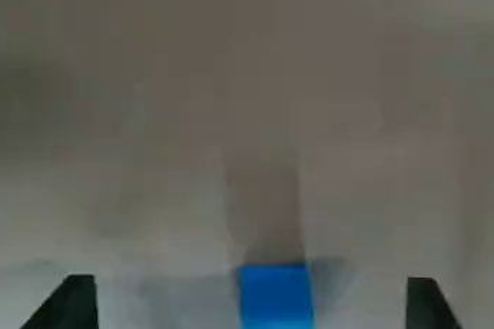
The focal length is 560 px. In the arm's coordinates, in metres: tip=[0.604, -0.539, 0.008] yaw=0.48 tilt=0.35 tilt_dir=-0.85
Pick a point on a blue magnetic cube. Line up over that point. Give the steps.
Blue magnetic cube: at (277, 308)
Going straight down, the gripper lands at: (255, 288)
Offset right in the picture ≈ 0.006 m
Offset up in the picture ≈ -0.002 m
Picture right, in the arm's axes = (cos(yaw), sin(yaw)) = (cos(0.48), sin(0.48)) = (0.887, 0.462)
Picture up, in the arm's axes = (-sin(yaw), cos(yaw)) = (-0.462, 0.887)
Move = offset right × picture right + offset up × picture up = 0.006 × (0.887, 0.462) + (-0.002) × (-0.462, 0.887) = (0.006, 0.001) m
Goal = tip + move = (0.604, -0.539) + (0.006, 0.001) = (0.610, -0.538) m
Length of the move = √(0.006² + 0.001²) = 0.006 m
Lined up to begin with (within 0.02 m)? 0.006 < 0.02, so yes
